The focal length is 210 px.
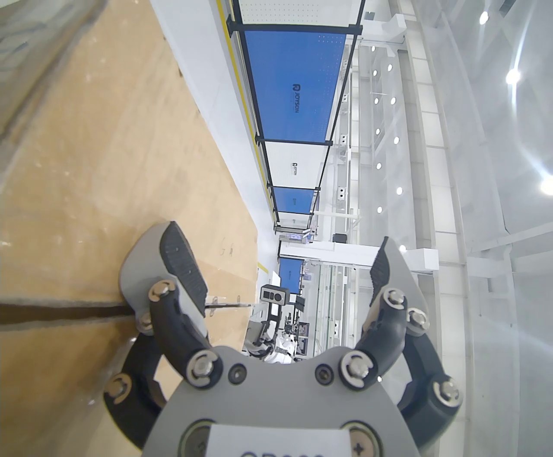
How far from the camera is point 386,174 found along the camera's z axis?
6.849m

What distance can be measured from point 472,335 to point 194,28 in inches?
290.17

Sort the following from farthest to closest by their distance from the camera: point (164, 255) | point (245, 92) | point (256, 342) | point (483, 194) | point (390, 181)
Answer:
1. point (390, 181)
2. point (483, 194)
3. point (245, 92)
4. point (256, 342)
5. point (164, 255)

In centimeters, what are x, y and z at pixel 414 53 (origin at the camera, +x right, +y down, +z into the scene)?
(393.9, -520.8, 569.5)

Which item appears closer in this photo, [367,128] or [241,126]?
[241,126]

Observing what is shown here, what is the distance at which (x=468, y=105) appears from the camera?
4590mm

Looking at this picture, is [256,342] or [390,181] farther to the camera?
[390,181]

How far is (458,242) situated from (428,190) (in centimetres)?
157.0

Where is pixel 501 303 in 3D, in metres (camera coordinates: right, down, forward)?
(4.669, 1.584, 4.005)

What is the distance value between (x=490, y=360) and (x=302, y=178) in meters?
5.687

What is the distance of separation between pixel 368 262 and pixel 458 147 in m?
3.924

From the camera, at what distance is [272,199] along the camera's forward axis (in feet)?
16.813

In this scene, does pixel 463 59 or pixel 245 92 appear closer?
pixel 245 92

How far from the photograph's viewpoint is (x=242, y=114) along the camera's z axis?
2454 millimetres

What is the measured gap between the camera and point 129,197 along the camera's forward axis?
8.6cm

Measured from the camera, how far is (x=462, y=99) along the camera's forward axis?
186.81 inches

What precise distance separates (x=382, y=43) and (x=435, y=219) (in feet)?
18.018

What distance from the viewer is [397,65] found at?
21.192 feet

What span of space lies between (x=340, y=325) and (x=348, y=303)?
837 millimetres

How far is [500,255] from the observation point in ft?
13.567

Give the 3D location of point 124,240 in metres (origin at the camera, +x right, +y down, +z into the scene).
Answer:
(-0.066, 0.005, 0.084)

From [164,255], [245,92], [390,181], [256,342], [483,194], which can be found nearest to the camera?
[164,255]

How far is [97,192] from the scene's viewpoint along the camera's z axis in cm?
7.1
